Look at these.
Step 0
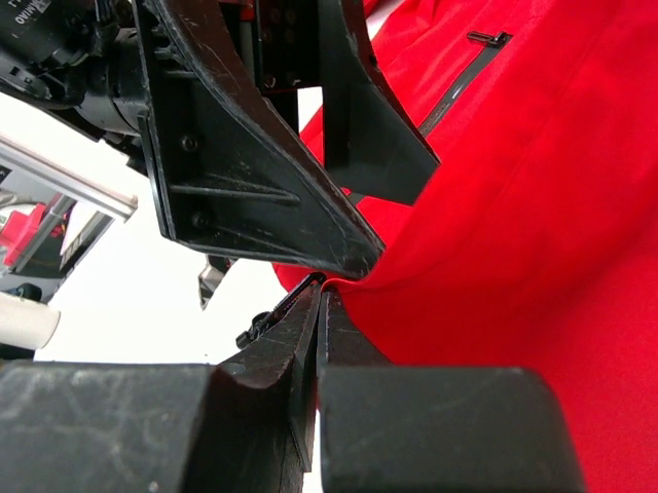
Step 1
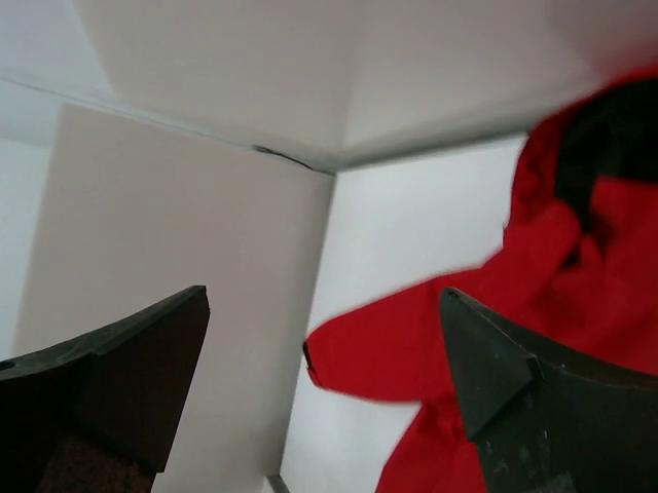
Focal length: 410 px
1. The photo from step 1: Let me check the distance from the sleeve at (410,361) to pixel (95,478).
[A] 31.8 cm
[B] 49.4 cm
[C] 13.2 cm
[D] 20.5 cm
B
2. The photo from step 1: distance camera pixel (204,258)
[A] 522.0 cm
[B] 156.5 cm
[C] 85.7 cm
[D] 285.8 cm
C
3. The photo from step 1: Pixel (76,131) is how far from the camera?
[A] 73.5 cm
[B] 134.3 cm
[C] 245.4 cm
A
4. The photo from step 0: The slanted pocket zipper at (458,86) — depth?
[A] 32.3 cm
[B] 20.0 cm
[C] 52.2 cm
A
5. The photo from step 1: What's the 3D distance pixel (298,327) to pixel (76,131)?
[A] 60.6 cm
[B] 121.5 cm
A
